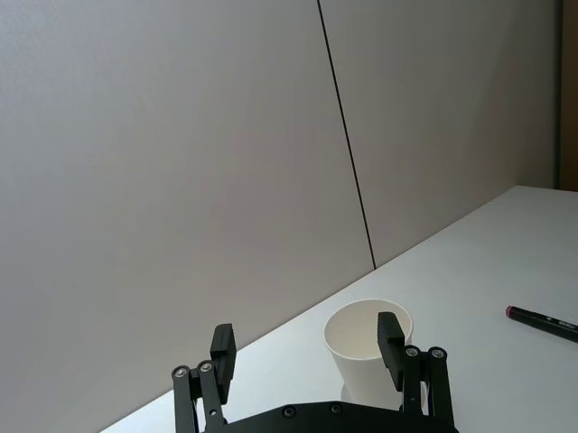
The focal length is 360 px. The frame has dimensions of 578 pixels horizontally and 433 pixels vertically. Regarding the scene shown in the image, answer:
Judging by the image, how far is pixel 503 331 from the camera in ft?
1.432

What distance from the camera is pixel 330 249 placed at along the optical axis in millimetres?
581

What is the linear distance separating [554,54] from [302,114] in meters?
0.663

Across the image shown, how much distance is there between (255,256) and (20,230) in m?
0.279

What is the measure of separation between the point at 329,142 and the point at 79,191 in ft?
1.112

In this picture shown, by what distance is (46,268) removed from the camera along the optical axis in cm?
39.0

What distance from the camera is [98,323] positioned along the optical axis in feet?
1.405

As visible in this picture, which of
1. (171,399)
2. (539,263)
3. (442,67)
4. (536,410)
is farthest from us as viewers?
(442,67)

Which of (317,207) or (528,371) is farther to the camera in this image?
(317,207)

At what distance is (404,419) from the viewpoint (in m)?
0.121

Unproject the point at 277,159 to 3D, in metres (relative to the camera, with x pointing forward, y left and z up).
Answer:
(0.504, 0.018, 0.073)

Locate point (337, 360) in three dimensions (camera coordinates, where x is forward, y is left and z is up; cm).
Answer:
(32.1, -4.2, -13.5)

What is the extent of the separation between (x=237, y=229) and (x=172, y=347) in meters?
0.183

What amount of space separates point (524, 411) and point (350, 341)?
178 millimetres

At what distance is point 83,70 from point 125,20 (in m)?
0.072

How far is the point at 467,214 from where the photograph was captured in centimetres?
74.0

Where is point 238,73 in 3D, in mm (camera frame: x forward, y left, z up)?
(454, 66, 176)

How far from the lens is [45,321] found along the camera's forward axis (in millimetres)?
399

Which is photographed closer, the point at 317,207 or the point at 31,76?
the point at 31,76

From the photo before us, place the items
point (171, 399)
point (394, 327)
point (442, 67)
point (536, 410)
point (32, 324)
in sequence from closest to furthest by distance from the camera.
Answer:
point (394, 327) < point (536, 410) < point (32, 324) < point (171, 399) < point (442, 67)

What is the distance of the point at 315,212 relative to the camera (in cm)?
55.4

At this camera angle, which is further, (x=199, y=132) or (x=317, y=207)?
(x=317, y=207)

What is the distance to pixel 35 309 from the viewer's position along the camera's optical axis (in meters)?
0.393
